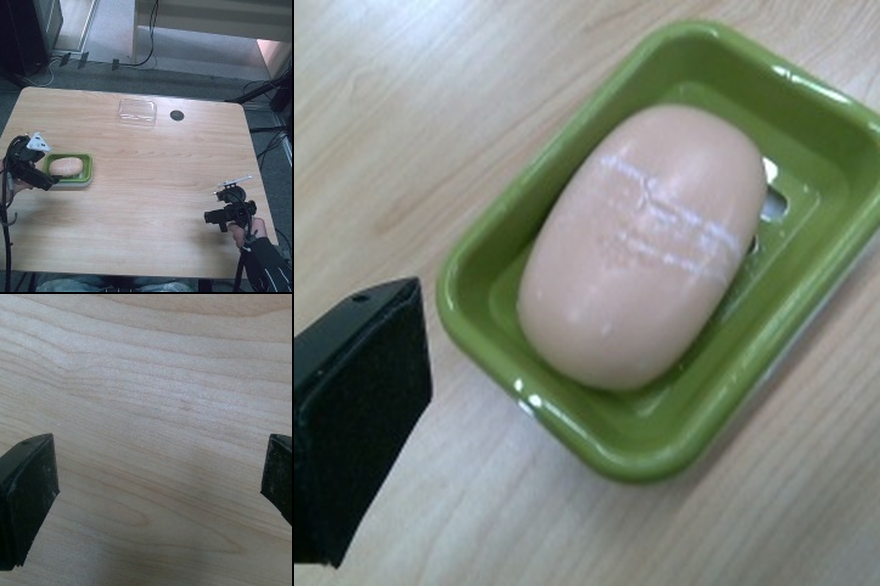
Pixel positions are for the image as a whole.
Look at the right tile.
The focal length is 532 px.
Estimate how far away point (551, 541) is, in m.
0.17
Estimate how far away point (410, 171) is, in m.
0.21
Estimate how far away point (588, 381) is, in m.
0.15
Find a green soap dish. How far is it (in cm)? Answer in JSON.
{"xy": [851, 135], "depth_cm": 15.6}
